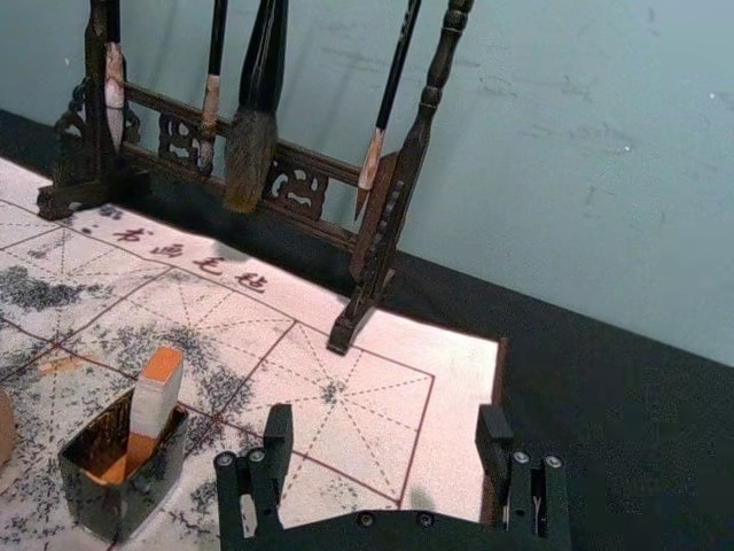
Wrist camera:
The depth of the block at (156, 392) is 15 cm.
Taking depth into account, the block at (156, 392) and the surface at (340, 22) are 35 cm apart.
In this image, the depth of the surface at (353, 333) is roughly 30 cm.
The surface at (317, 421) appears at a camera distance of 24 cm.
